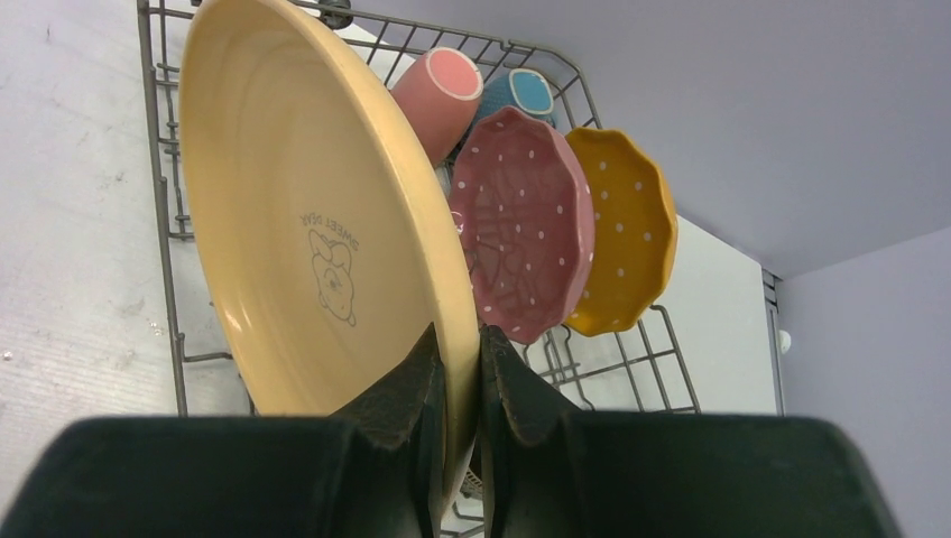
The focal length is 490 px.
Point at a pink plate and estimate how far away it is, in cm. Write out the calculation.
Pixel: (519, 198)
Edge pixels: (496, 112), (554, 325)
Apparent span = sqrt((554 - 496)^2 + (325 - 112)^2) = 221 px
Actual span: about 18.2 cm
Depth = focal length * actual span / apparent span = 490 * 18.2 / 221 = 40.4 cm
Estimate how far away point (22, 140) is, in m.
0.352
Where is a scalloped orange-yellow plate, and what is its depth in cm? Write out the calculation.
Pixel: (635, 213)
Edge pixels: (620, 330), (622, 133)
Apparent span = sqrt((622 - 620)^2 + (330 - 133)^2) = 197 px
Actual span: about 17.2 cm
Depth = focal length * actual span / apparent span = 490 * 17.2 / 197 = 42.8 cm
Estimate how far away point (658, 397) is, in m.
0.574
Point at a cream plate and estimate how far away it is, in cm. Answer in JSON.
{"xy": [331, 252], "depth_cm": 19.2}
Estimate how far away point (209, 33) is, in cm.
17.2
